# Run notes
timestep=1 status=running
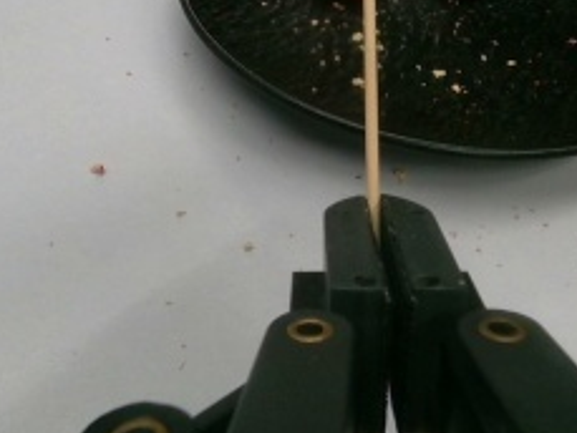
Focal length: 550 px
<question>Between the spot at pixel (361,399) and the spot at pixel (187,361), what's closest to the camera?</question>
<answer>the spot at pixel (361,399)</answer>
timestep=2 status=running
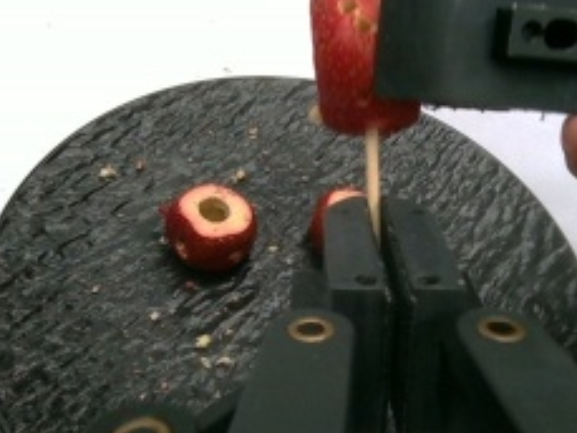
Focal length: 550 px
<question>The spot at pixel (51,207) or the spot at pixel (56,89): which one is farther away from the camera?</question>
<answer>the spot at pixel (56,89)</answer>
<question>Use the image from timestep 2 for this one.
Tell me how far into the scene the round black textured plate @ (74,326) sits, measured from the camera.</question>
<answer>approximately 0.170 meters</answer>
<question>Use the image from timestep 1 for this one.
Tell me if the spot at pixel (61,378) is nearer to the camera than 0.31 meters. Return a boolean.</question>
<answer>true</answer>
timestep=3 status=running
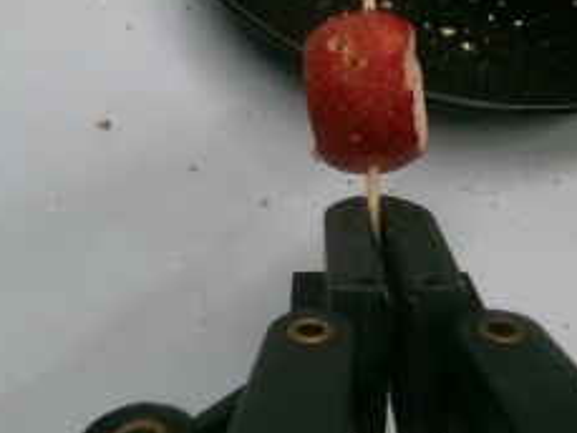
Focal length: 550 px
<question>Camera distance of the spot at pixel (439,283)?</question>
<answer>approximately 0.075 meters</answer>
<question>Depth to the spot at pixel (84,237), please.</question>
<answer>approximately 0.148 meters</answer>
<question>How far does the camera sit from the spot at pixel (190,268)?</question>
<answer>approximately 0.145 meters</answer>
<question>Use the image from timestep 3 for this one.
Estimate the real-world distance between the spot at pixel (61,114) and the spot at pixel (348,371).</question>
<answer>approximately 0.143 meters</answer>
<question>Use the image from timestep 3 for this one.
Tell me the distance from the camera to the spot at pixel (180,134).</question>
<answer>approximately 0.172 meters</answer>
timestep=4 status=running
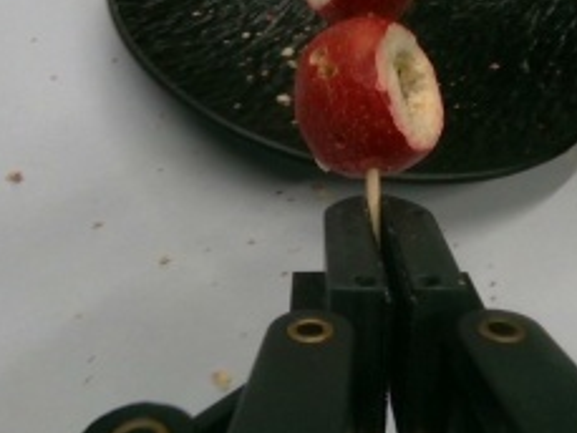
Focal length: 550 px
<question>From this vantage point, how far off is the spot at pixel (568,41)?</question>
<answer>approximately 0.232 meters</answer>
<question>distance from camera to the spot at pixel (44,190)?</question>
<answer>approximately 0.176 meters</answer>
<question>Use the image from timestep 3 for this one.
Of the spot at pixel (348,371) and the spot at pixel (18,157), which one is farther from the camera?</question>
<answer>the spot at pixel (18,157)</answer>
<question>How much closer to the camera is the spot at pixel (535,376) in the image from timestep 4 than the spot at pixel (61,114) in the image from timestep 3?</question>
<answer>0.112 meters</answer>
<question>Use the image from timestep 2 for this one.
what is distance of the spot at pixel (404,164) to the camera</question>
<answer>approximately 0.244 meters</answer>
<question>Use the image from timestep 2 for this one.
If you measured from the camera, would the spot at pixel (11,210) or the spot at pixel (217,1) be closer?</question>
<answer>the spot at pixel (11,210)</answer>
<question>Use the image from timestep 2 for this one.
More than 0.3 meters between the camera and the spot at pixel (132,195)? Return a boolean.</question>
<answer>false</answer>
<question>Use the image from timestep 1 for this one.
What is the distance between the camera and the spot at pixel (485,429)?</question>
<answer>approximately 0.061 meters</answer>
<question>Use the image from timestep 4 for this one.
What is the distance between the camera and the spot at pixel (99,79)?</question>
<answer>approximately 0.208 meters</answer>
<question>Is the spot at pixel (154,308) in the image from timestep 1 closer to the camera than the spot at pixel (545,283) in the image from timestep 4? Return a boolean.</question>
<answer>true</answer>
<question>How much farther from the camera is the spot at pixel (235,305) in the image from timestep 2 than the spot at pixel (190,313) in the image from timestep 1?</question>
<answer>0.040 meters</answer>
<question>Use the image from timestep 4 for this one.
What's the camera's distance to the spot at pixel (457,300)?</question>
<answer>approximately 0.075 meters</answer>
